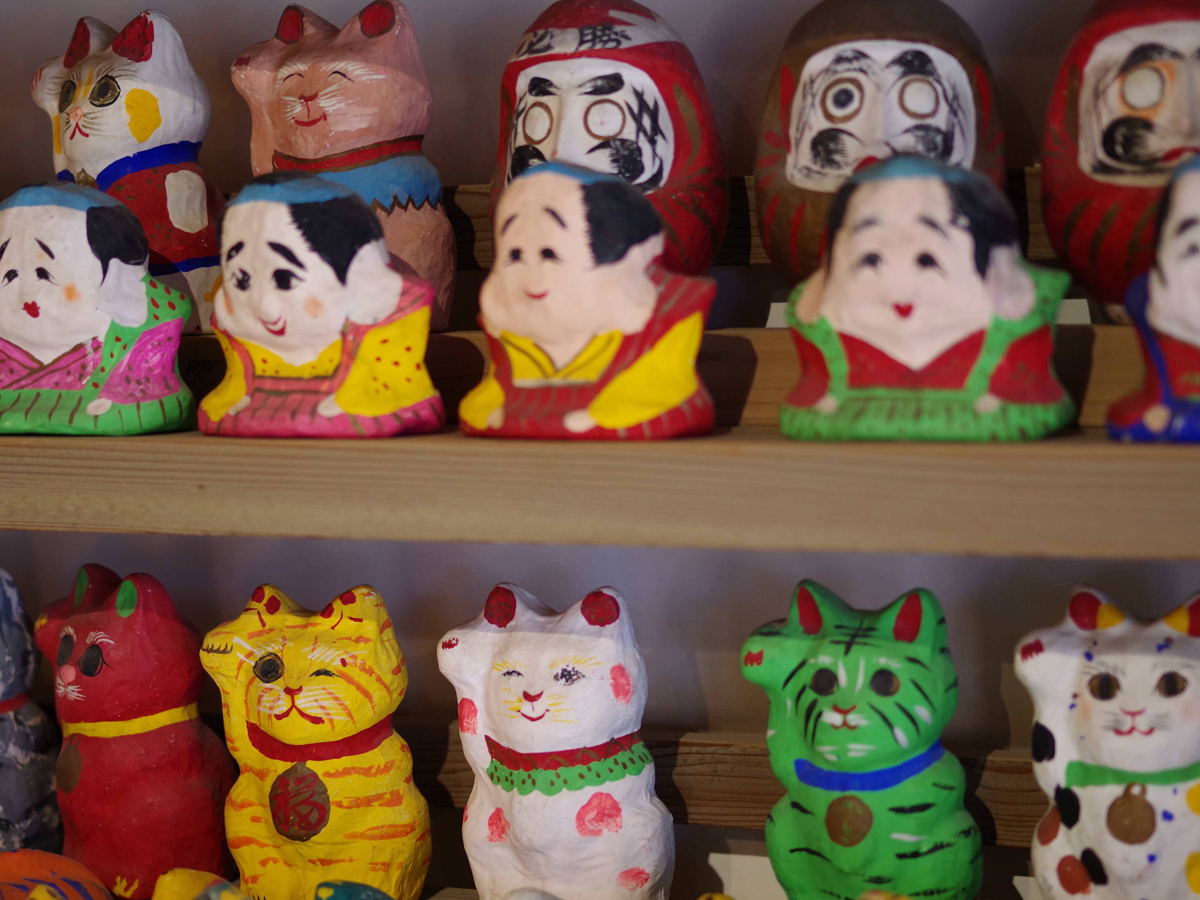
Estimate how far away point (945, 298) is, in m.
0.776
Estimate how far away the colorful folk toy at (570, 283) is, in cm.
97.8
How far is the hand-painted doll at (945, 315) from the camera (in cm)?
80.6
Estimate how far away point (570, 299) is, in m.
0.945
